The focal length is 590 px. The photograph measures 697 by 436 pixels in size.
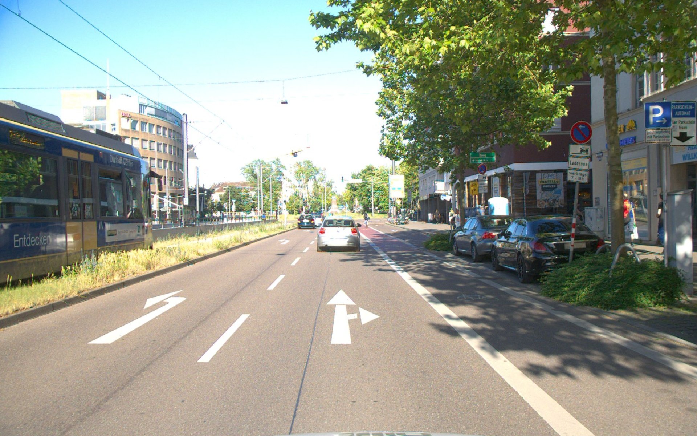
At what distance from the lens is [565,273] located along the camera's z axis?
11.2m

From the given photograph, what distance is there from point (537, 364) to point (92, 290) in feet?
26.4

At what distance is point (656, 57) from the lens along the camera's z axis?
832 centimetres

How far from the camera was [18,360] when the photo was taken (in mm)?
5993

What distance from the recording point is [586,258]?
1112cm

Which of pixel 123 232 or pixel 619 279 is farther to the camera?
pixel 123 232

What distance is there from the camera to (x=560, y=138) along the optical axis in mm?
38230

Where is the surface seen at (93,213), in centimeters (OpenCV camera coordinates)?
(-599, -2, 1349)

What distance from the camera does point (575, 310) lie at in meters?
9.60

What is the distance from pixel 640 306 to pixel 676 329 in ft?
5.45

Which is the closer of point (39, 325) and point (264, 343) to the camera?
point (264, 343)

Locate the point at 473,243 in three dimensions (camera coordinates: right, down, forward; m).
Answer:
(3.96, 0.91, 19.49)

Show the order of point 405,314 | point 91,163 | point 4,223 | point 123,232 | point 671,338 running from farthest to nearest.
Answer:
point 123,232 > point 91,163 > point 4,223 > point 405,314 > point 671,338

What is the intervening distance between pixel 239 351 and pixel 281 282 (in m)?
6.48

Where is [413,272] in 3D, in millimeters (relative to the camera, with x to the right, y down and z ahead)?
(1594, 1475, 15691)

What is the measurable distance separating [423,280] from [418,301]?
3.35 meters

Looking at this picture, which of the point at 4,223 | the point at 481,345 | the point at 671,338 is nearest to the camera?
the point at 481,345

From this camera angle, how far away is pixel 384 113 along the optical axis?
2650cm

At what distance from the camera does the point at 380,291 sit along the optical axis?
1151 centimetres

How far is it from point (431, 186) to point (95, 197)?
6562 cm

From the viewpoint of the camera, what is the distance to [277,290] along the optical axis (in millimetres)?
11561

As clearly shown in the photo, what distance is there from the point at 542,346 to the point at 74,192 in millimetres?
10347

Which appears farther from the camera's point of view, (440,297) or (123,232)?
(123,232)
